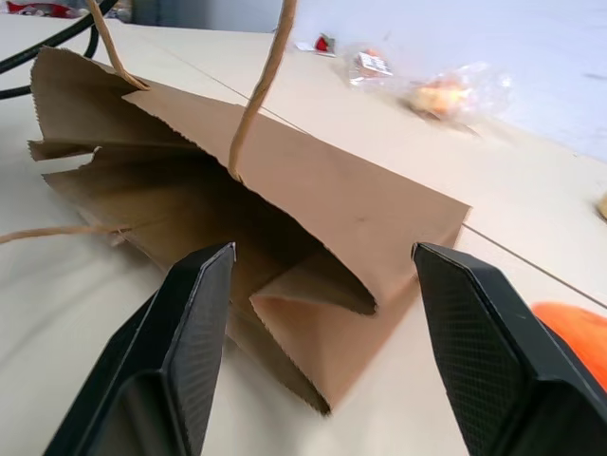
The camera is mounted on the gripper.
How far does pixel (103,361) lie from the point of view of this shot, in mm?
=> 61 millimetres.
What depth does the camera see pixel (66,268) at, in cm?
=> 18.1 centimetres.
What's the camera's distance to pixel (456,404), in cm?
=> 7.5 centimetres.
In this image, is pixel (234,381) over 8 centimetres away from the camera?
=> Yes.
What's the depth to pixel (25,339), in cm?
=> 15.0 centimetres.
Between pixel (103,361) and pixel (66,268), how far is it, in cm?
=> 14.5 centimetres.
